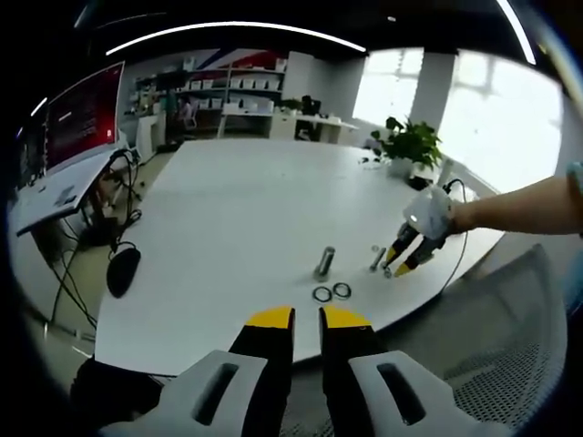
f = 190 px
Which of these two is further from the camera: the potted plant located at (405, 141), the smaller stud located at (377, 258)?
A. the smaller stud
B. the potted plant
B
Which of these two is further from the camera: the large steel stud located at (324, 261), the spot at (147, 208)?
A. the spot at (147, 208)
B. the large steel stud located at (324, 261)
A
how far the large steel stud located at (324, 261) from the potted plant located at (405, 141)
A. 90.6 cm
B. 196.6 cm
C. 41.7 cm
A
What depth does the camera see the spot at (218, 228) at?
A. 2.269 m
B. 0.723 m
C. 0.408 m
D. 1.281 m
C
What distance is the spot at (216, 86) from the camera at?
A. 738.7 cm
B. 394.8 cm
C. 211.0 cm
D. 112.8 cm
B
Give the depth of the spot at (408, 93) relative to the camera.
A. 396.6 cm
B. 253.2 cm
B
